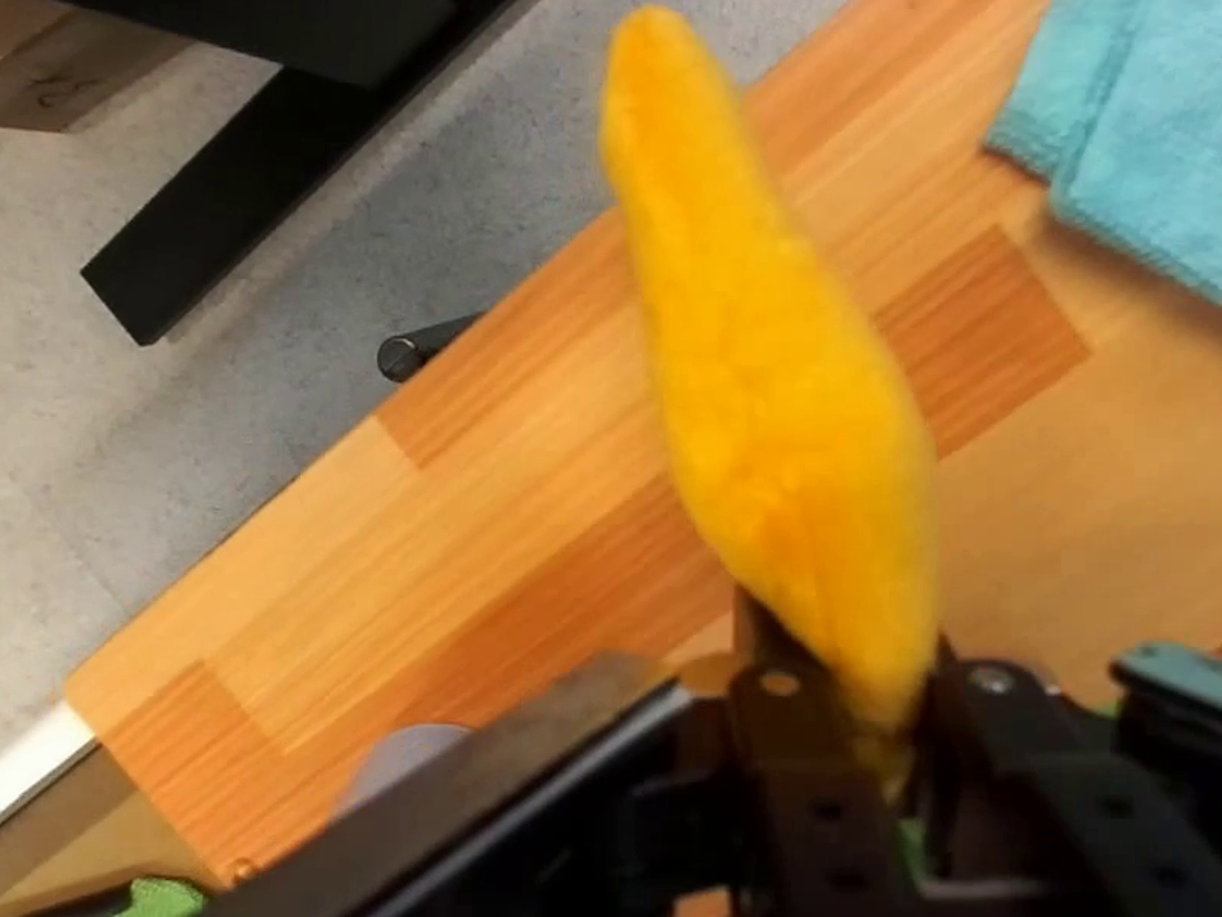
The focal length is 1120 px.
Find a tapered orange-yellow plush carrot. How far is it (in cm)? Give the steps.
Pixel: (804, 453)
Edge pixels: (664, 429), (869, 320)
Size in pixels = √((869 - 664)² + (429 - 320)²) = 232 px
Physical size ≈ 3.0 cm
Depth = focal length × physical size / size in pixels = 1120 × 3.0 / 232 = 14.5 cm
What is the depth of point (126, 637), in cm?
25.6
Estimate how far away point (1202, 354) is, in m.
0.203
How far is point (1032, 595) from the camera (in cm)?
21.9
